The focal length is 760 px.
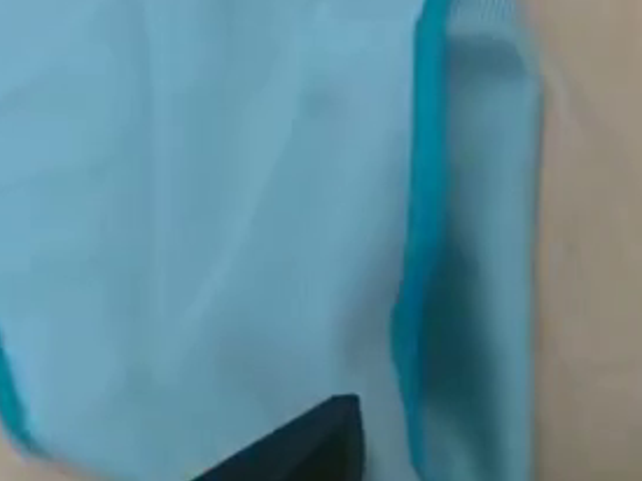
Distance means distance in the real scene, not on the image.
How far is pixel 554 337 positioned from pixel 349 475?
0.216 ft

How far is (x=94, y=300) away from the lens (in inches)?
7.65

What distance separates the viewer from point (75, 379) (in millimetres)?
189

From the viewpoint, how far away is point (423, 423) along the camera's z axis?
0.149 metres

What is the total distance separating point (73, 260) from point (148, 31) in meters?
0.064

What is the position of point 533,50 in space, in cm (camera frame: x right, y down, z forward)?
(4.8, -4.3, 16.8)

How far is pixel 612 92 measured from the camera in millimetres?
157

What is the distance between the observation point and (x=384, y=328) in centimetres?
16.0

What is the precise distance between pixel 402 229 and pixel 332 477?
84mm

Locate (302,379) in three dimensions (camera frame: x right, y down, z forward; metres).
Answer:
(-0.003, 0.030, 0.165)

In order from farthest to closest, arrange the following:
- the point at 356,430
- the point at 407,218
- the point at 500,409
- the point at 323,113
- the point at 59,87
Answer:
1. the point at 59,87
2. the point at 323,113
3. the point at 407,218
4. the point at 500,409
5. the point at 356,430

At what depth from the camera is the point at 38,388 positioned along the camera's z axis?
7.56 inches

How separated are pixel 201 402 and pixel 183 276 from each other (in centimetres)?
3.1

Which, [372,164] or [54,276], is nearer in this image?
[372,164]

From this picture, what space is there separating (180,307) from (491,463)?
0.082m

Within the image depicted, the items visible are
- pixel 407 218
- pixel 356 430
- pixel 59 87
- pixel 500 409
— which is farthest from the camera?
pixel 59 87

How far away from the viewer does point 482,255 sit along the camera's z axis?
15.6 centimetres

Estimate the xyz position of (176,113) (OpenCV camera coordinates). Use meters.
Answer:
(-0.035, -0.031, 0.204)

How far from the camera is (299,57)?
0.638 feet

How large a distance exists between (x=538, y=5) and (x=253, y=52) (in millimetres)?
72

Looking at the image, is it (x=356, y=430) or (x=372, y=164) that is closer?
(x=356, y=430)

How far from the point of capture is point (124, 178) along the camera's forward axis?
0.203m

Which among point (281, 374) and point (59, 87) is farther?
point (59, 87)
